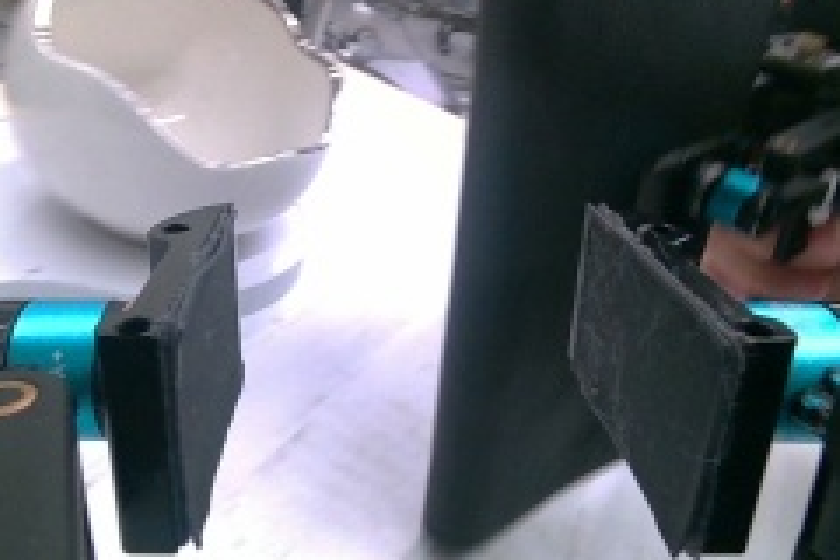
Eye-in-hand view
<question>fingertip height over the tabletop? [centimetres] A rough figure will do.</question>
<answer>About 13 centimeters.</answer>
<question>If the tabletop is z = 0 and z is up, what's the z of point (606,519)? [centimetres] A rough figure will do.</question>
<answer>About 0 centimeters.</answer>
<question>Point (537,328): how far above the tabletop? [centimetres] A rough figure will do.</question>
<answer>About 9 centimeters.</answer>
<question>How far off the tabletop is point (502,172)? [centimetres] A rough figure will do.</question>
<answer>About 13 centimeters.</answer>
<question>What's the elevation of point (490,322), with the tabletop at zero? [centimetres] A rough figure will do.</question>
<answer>About 9 centimeters.</answer>
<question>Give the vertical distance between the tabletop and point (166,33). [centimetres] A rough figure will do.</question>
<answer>About 8 centimeters.</answer>
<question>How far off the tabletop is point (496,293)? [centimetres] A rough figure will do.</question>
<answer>About 10 centimeters.</answer>
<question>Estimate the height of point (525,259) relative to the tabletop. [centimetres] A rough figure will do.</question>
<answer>About 11 centimeters.</answer>
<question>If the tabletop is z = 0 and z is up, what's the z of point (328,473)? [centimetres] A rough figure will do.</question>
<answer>About 0 centimeters.</answer>
